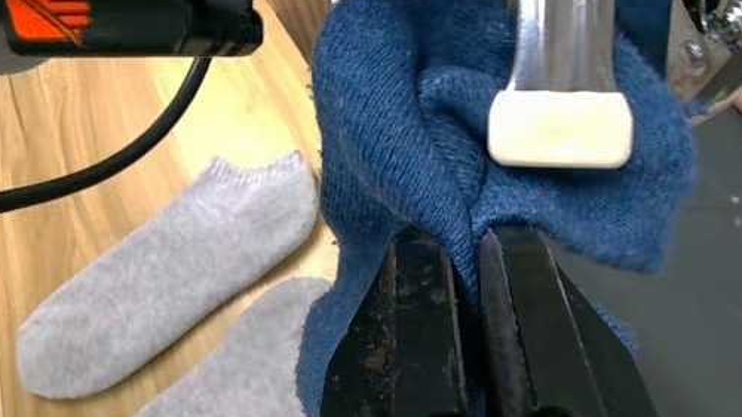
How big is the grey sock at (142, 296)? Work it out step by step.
Real size: about 18.1 cm
Opposite edges: (30, 389), (305, 163)
Apparent size = sqrt((305 - 30)^2 + (389 - 163)^2) = 356 px
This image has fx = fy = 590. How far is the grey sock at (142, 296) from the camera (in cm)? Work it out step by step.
Depth = focal length * real size / apparent size = 590 * 18.1 / 356 = 30.0 cm
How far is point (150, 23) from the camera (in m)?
0.079
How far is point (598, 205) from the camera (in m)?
0.102
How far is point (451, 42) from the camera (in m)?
0.104
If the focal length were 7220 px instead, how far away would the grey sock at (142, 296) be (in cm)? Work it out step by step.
Depth = focal length * real size / apparent size = 7220 * 18.1 / 356 = 367.1 cm
